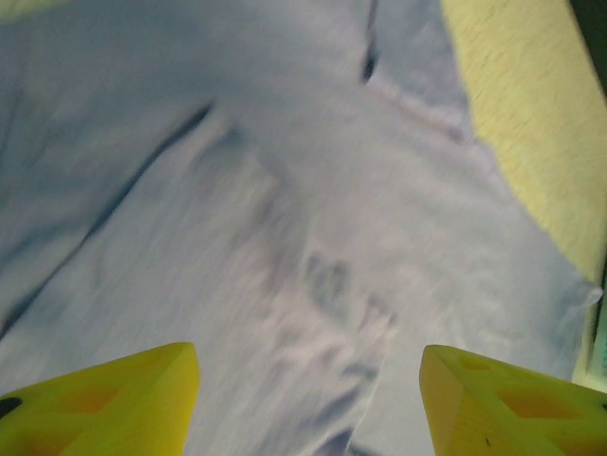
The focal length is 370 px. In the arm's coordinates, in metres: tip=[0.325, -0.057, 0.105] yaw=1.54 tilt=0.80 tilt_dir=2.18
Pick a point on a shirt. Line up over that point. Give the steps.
Shirt: pixel (285, 190)
Spot straight below the gripper: (177, 298)
Error right in the image: about 0.059 m
Error up in the image: about 0.052 m
Image right, in the arm's axes = (cos(yaw), sin(yaw)) = (cos(1.54), sin(1.54)) = (0.031, 1.000)
Image up, in the arm's axes = (-sin(yaw), cos(yaw)) = (-1.000, 0.031)
Move = error right * image right + error up * image up = 0.059 * (0.031, 1.000) + 0.052 * (-1.000, 0.031) = (-0.050, 0.061) m
New position = tip + move = (0.325, -0.057) + (-0.050, 0.061) = (0.275, 0.004) m
Length of the move = sqrt((-0.050)^2 + 0.061^2) = 0.079 m
Lined up before moving (within 0.02 m)? 0.079 >= 0.02, so no
